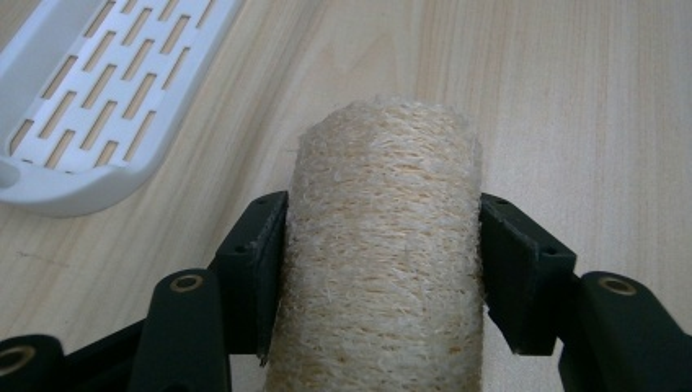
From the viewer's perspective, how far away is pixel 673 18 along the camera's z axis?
14.8cm

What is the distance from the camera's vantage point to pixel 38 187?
0.110 meters

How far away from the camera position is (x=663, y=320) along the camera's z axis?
0.056m

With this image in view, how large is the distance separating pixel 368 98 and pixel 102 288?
0.113 metres

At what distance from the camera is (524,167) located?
125mm

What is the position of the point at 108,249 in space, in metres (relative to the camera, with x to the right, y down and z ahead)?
(-0.080, 0.018, 0.118)

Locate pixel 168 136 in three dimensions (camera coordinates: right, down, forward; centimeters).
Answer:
(-6.6, -2.2, 13.1)

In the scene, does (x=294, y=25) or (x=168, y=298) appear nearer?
(x=168, y=298)

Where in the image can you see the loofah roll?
[384, 252]

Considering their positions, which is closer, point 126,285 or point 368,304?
point 368,304

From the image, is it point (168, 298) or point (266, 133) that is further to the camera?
point (266, 133)

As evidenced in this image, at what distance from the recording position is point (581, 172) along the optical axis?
0.407ft

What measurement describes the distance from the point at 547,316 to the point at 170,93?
0.142 meters

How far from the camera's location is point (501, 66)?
0.141m

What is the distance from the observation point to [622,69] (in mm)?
139

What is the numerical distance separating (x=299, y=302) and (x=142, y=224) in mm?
80

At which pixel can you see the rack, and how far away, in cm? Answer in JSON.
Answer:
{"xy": [105, 98], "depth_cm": 13.8}

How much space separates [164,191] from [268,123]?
0.045 m

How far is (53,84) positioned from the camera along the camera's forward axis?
140mm
